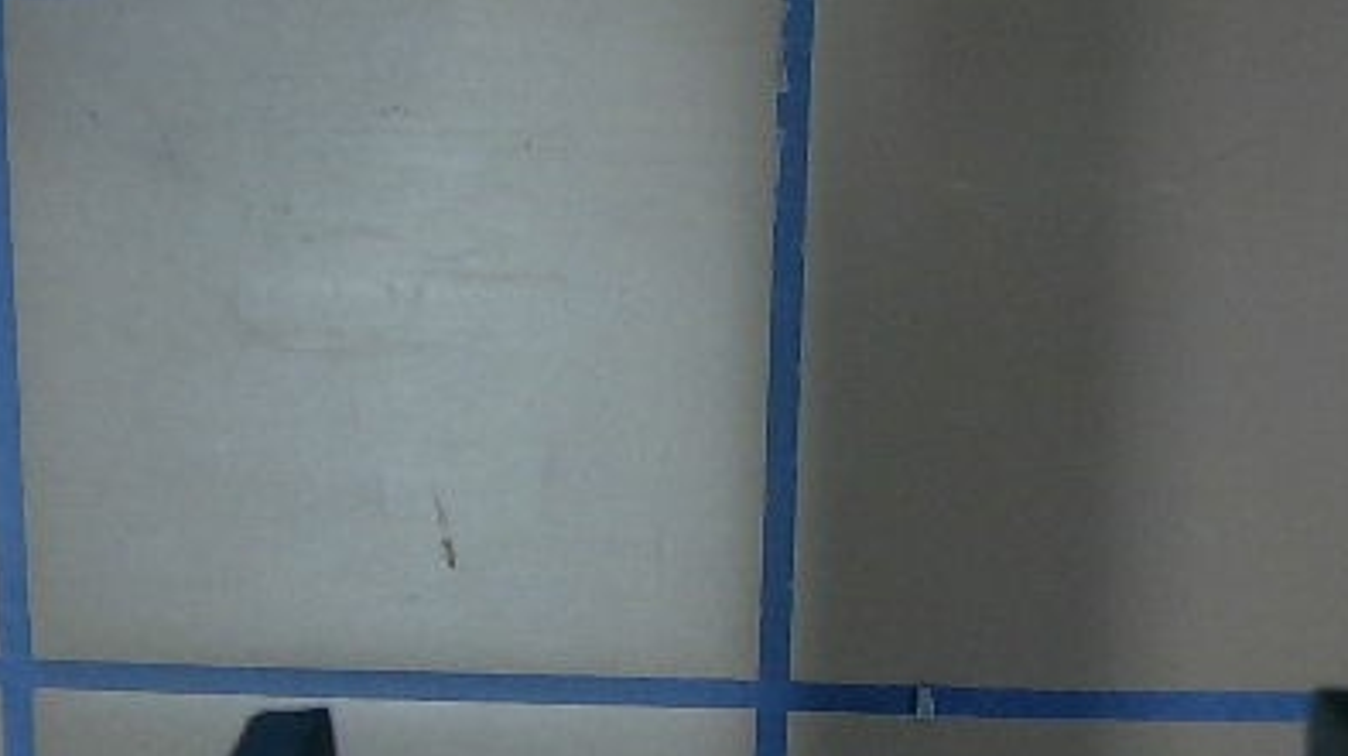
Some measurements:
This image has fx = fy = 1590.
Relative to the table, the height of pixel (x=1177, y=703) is 0 cm.
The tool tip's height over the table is 32 cm.
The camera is 47 cm above the table.
